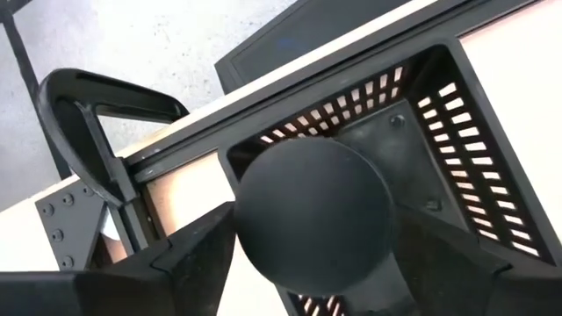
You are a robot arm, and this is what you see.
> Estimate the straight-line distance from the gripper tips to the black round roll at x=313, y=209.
13 mm.
